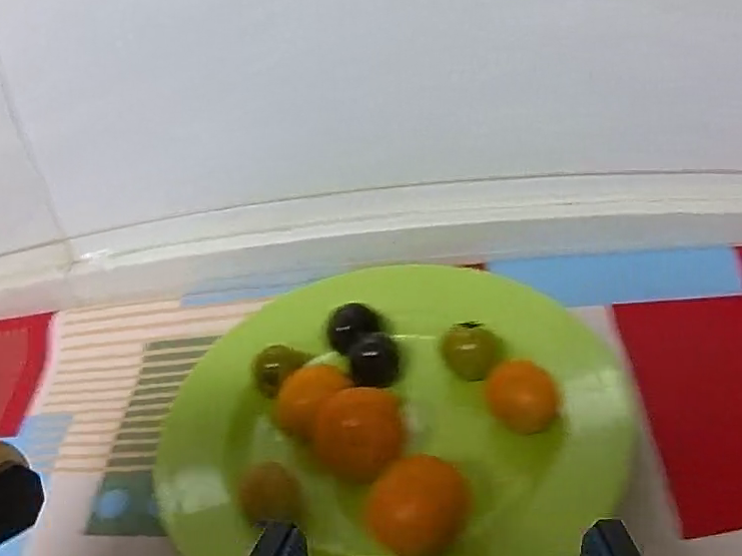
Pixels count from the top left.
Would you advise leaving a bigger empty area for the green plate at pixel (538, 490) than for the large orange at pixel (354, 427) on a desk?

yes

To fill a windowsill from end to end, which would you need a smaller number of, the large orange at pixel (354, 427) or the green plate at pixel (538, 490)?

the green plate

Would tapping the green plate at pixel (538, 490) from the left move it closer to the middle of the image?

no

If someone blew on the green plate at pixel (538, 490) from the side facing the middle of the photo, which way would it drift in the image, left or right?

right

